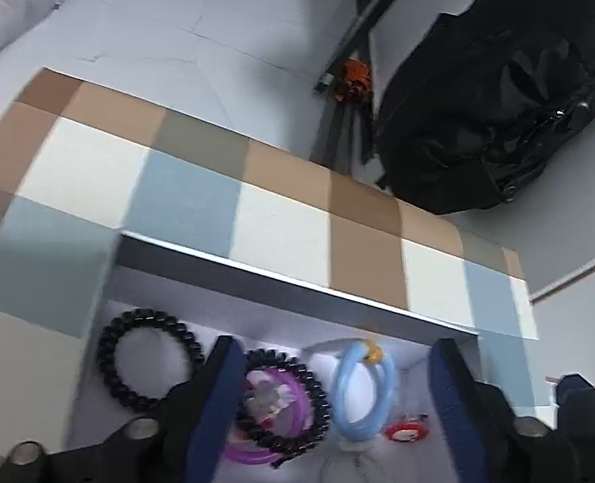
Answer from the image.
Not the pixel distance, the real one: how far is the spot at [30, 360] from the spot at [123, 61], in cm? roughly 89.4 centimetres
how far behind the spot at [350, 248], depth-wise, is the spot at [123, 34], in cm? roughly 61.5 centimetres
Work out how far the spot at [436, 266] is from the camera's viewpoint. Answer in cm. roughly 31.1 centimetres
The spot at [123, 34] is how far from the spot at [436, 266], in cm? roughly 97.3 centimetres
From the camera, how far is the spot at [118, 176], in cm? roughly 22.3 centimetres
